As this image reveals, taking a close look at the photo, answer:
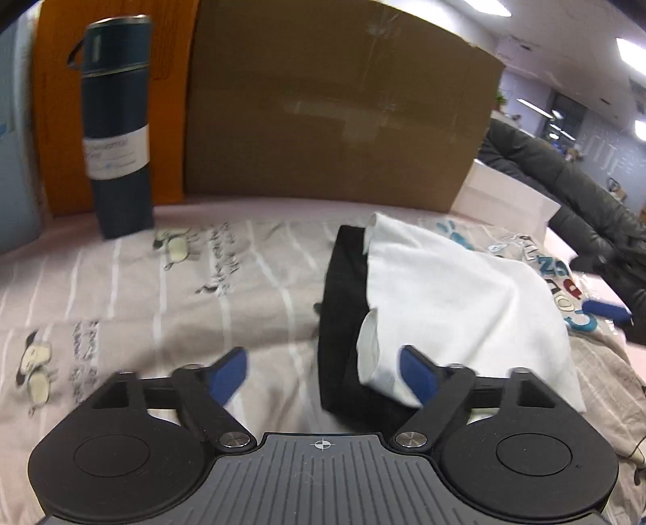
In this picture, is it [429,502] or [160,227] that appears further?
[160,227]

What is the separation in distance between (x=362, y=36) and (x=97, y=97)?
0.925 feet

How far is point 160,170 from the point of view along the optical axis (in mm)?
296

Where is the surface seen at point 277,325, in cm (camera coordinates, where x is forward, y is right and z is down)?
(20.9, -3.3, 3.3)

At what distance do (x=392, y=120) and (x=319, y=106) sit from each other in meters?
0.099

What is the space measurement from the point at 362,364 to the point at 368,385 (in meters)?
0.015

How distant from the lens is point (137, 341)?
162 mm

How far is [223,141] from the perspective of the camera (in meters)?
0.313

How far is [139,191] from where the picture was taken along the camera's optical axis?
241 millimetres

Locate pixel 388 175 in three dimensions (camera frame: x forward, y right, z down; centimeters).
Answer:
(40.2, 9.0, -14.6)

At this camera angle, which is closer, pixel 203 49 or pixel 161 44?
pixel 161 44

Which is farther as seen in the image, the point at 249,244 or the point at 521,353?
the point at 249,244

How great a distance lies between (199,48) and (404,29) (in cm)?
23.8

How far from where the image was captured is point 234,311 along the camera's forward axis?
0.199 metres

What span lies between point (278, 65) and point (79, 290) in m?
0.301

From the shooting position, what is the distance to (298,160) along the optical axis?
35.8 centimetres

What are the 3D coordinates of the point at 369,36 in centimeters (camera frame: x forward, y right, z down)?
(26.2, 5.2, -27.8)

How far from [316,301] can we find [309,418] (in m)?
0.091

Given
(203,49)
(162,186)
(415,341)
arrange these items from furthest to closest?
(162,186) > (203,49) > (415,341)

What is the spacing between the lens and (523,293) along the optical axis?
28.0cm

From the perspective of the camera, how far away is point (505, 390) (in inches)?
2.97

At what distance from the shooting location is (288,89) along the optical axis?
0.291 m

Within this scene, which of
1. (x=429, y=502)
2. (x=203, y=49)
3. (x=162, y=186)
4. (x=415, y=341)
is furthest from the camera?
(x=162, y=186)
